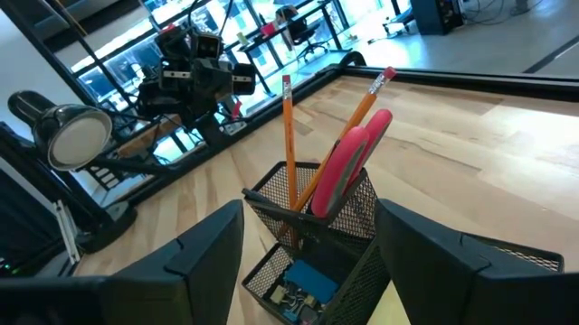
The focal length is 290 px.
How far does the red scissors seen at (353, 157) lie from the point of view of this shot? 0.181m
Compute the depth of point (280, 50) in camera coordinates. 3.546m
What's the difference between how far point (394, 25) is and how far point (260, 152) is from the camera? 3.275m
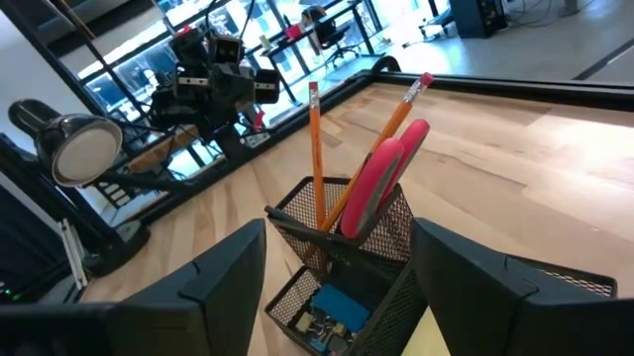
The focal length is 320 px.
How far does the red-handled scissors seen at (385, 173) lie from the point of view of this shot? 0.179m
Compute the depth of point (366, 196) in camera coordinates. 0.182m
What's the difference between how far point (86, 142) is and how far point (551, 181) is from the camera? 0.237m
